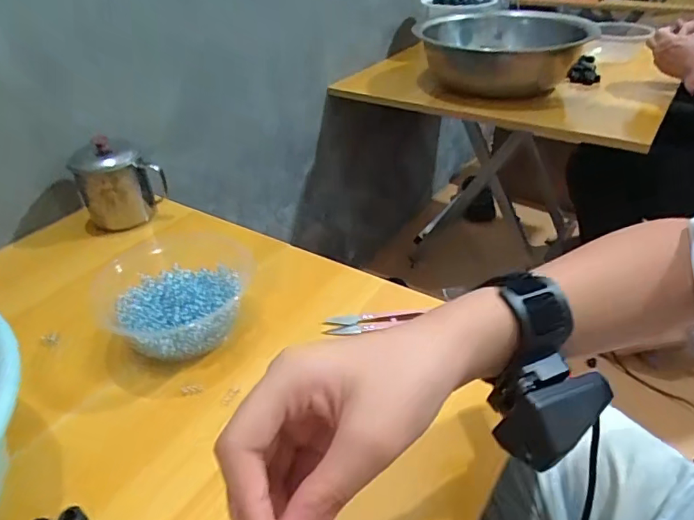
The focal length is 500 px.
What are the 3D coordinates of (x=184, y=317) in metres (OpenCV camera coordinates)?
(-0.139, 0.049, 0.427)

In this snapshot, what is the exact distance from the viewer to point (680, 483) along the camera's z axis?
38.2cm

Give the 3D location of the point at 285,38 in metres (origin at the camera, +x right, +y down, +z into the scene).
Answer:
(-0.136, -0.491, 1.106)

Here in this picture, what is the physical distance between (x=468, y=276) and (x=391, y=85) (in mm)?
561

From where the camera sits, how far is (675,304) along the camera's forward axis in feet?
0.954

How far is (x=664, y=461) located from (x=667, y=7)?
6.018 feet

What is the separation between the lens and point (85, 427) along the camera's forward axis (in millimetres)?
383

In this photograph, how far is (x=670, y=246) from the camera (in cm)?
29.3

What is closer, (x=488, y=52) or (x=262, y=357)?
(x=262, y=357)

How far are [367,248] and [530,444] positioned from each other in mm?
1054

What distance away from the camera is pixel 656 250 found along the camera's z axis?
293mm

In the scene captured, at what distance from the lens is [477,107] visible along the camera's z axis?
0.877m

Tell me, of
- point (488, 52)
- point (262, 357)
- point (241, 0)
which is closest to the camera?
point (262, 357)

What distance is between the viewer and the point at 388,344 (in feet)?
0.715

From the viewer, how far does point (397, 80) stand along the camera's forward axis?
1.060 meters

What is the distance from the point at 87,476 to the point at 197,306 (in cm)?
14.7

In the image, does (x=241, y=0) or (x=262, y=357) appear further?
(x=241, y=0)

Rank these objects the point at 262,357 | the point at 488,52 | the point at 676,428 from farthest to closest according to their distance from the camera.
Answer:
the point at 676,428 > the point at 488,52 > the point at 262,357

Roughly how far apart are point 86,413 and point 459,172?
160.4 cm

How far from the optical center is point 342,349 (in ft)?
0.703

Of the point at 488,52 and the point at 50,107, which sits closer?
the point at 50,107

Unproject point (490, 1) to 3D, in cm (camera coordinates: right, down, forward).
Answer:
(31.0, -55.9, 108.0)

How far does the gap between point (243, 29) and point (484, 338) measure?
1093mm
